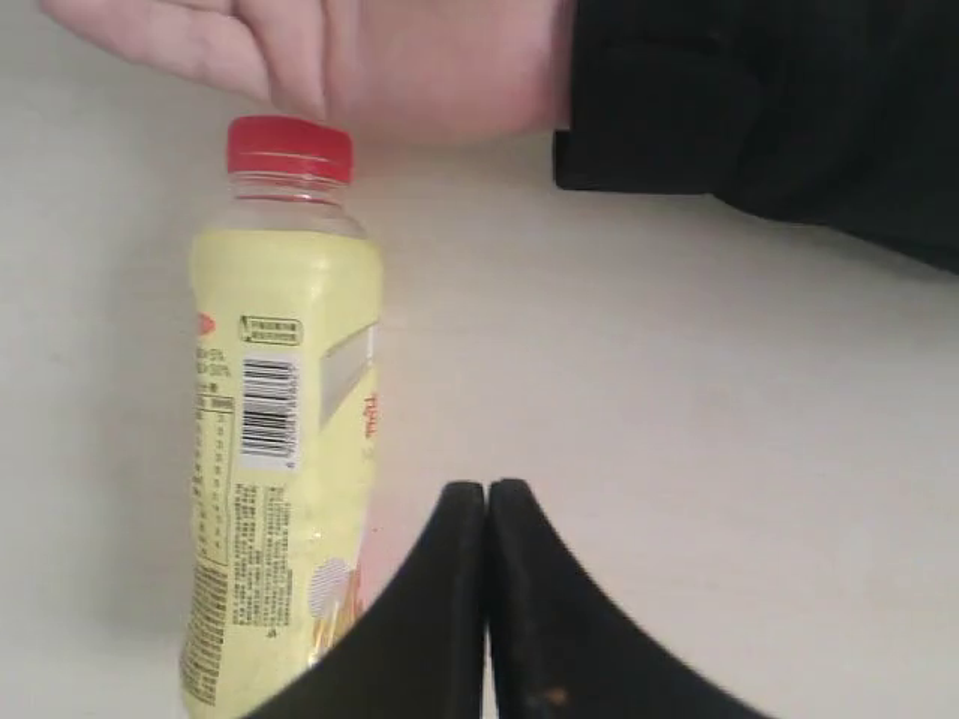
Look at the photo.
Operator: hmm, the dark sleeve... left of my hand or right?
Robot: right
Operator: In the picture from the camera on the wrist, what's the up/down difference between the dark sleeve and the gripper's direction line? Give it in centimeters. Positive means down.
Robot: -6.1
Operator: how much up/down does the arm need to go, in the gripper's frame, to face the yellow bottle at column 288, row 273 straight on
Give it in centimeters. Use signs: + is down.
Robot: -1.1
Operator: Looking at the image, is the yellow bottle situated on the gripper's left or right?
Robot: left
